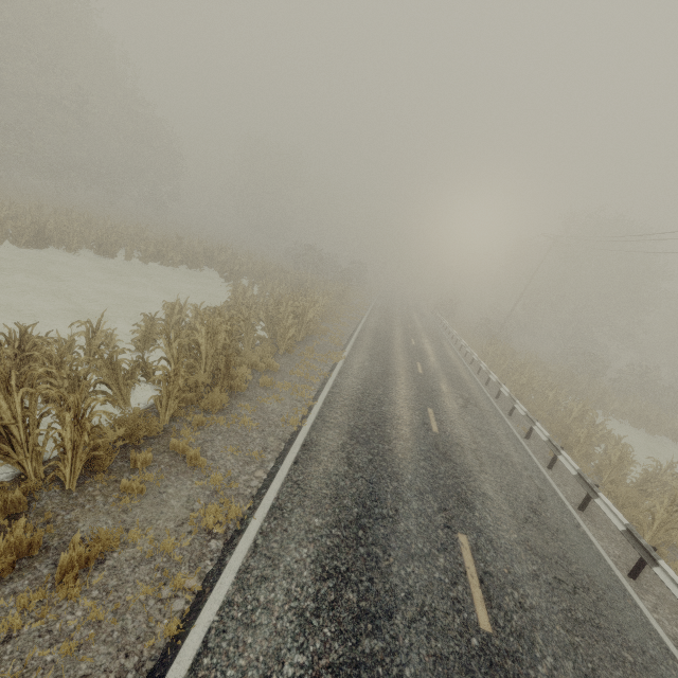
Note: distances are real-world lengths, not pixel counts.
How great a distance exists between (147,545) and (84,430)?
1813 millimetres

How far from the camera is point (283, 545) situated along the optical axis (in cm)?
513

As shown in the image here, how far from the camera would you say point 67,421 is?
4.60 m

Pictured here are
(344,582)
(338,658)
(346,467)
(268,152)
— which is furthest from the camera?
(268,152)

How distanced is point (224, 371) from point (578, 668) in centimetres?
836

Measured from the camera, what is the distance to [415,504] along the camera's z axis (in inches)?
271

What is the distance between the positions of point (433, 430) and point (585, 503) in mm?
4306

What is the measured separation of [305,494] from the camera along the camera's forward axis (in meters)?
6.28

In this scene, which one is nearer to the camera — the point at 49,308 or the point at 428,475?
the point at 428,475

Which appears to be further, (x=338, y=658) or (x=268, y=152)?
(x=268, y=152)

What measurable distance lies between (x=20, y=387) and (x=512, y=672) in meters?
7.73

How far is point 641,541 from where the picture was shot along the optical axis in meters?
7.07

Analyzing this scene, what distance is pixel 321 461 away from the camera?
289 inches

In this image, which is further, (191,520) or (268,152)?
(268,152)

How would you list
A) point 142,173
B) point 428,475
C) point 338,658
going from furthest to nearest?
point 142,173 → point 428,475 → point 338,658

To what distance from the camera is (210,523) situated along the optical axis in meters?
5.14

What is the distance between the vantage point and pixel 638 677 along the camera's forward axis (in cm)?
492

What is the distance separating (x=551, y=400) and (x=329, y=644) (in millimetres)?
17340

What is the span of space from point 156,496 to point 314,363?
835 cm
